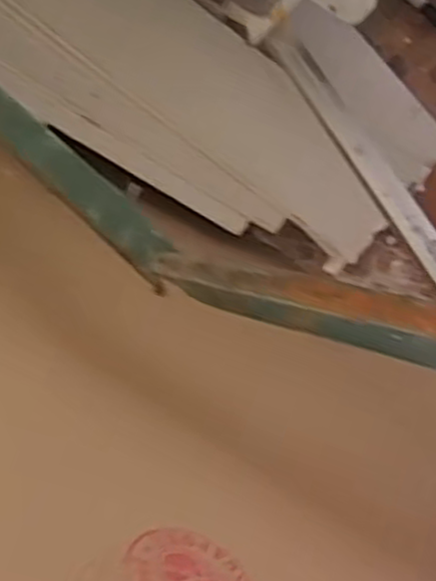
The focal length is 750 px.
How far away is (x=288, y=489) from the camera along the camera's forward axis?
0.596 metres

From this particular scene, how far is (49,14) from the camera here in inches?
41.08

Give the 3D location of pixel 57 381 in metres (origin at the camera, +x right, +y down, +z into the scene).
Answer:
(-0.116, 0.066, 0.574)

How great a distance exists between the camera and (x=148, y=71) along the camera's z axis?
1.037 meters

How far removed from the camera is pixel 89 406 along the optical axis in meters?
0.571

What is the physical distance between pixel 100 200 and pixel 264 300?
171 millimetres

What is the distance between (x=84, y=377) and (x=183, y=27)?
2.225ft

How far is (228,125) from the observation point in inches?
40.10

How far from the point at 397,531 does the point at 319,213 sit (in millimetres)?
489

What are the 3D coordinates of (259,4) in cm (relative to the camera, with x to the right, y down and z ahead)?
(4.9, -32.7, 85.4)

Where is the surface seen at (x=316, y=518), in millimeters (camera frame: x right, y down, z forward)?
(77, 176, 581)

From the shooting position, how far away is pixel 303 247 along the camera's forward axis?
105.9 centimetres

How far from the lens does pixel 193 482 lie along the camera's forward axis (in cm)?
55.8

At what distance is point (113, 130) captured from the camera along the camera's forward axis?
3.232 feet

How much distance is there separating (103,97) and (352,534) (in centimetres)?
66.2

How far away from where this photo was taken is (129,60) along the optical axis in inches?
40.99
